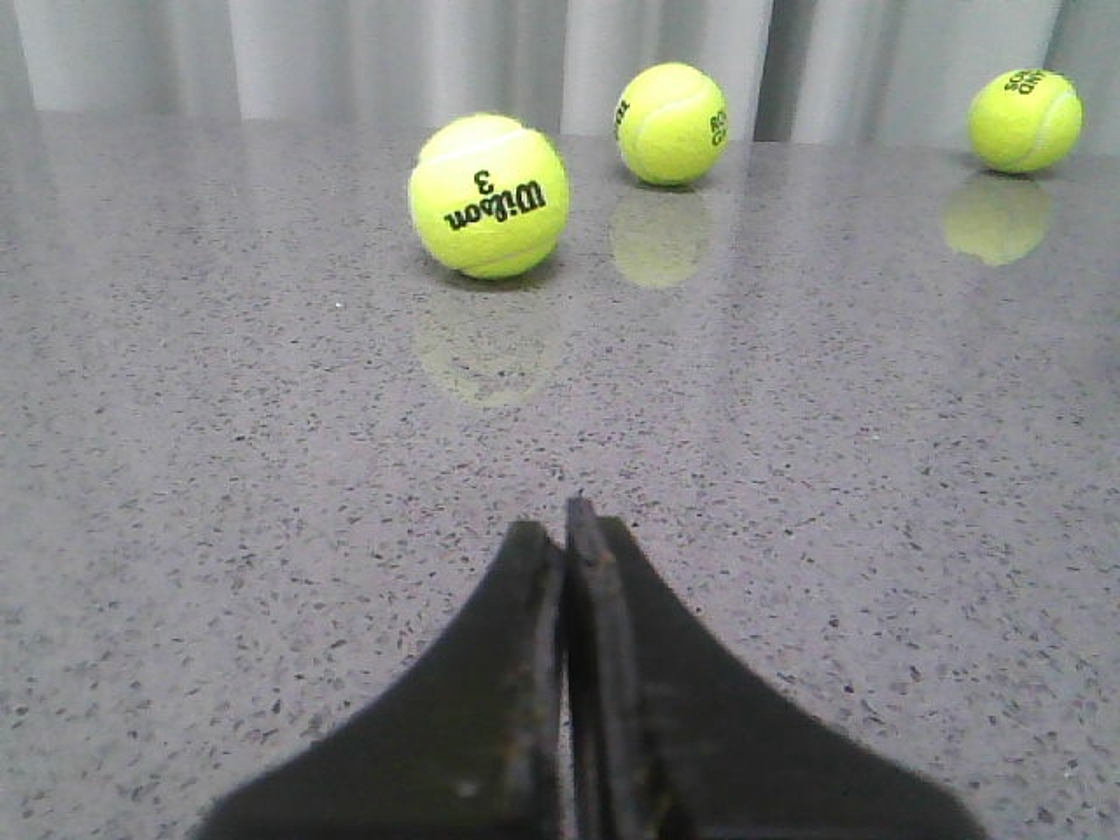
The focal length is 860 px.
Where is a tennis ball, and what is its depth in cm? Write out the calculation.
Location: (487, 184)
Opposite edges: (410, 196), (567, 196)
Size in pixels = 567 - 410 = 157 px
Actual size: about 6.4 cm
Distance from the camera = focal length * actual size / size in pixels = 860 * 6.4 / 157 = 35.1 cm
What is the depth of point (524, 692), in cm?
7.1
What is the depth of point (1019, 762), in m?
0.169
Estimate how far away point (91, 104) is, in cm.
61.5
